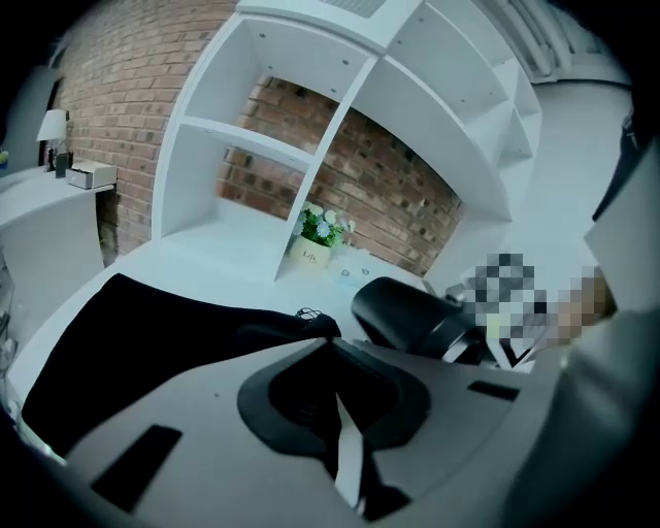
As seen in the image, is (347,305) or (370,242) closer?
(347,305)

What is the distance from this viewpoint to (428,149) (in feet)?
1.26

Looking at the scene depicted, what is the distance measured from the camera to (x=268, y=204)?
52.5 cm

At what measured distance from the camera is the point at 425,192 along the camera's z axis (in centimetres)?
59.3

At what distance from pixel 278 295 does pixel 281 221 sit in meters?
0.28

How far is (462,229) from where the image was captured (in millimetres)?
595

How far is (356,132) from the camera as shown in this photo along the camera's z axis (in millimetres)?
451

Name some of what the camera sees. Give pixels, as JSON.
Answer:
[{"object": "dryer", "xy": [411, 314]}, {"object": "black cloth", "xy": [144, 335]}]

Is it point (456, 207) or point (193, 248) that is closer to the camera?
point (193, 248)

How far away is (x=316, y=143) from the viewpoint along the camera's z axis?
45.3 cm

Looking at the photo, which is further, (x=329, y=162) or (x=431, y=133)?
(x=329, y=162)

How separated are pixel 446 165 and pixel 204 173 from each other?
0.74 m

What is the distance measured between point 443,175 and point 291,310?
2.330 feet

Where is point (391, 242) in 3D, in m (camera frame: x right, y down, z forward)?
(0.286, -0.091, 0.685)

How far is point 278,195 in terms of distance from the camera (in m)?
0.52

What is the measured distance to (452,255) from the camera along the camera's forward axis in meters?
0.62

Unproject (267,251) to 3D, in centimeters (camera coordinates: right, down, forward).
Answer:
(-17.5, -3.3, 42.4)

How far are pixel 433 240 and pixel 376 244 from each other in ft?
1.10
